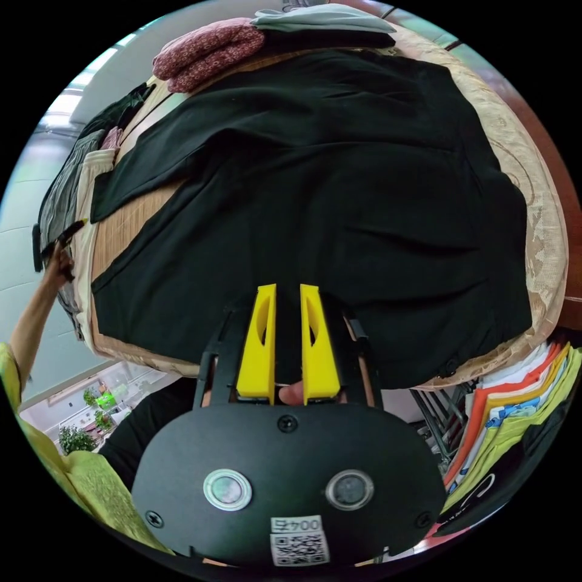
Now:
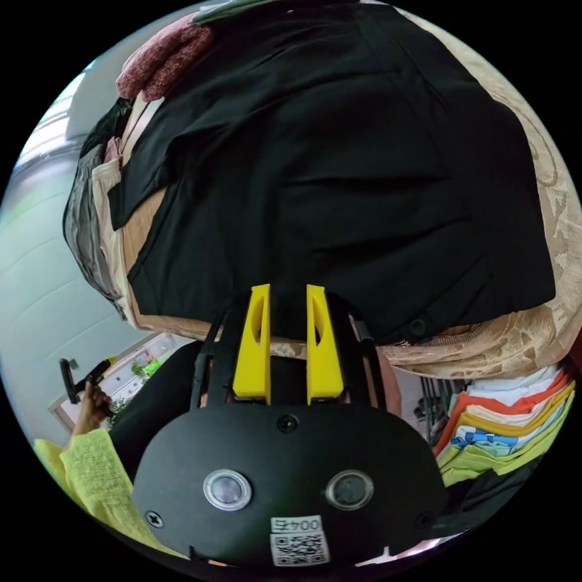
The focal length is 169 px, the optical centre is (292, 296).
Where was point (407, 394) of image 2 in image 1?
hidden
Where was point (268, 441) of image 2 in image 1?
on the gripper
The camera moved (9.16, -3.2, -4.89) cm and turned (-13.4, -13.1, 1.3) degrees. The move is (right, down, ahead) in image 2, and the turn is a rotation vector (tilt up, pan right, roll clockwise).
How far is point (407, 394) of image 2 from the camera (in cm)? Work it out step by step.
Same point in image 1: hidden, so can't triangulate
Estimated depth: about 79.0 cm
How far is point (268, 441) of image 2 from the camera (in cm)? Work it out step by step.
Same point in image 1: it moves with the camera, so can't triangulate
Estimated depth: about 4.0 cm
